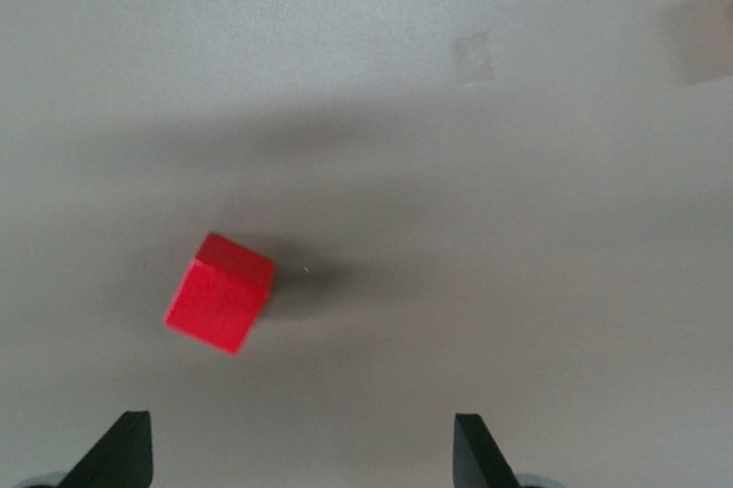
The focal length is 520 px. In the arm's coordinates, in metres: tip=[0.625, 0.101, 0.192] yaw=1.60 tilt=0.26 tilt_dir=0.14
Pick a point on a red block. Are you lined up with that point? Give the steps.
Red block: at (220, 295)
Going straight down, the gripper lands at: (312, 225)
Error right in the image ≈ -0.055 m
Error up in the image ≈ -0.024 m
Image right, in the arm's axes = (cos(yaw), sin(yaw)) = (cos(1.60), sin(1.60)) = (-0.029, 1.000)
Image up, in the arm's axes = (-sin(yaw), cos(yaw)) = (-1.000, -0.029)
Move = error right × image right + error up × image up = -0.055 × (-0.029, 1.000) + (-0.024) × (-1.000, -0.029) = (0.026, -0.054) m
Goal = tip + move = (0.625, 0.101) + (0.026, -0.054) = (0.651, 0.047) m
Distance to move = √(0.026² + (-0.054)²) = 0.060 m
Lined up (within 0.02 m)? 0.060 ≥ 0.02, so no
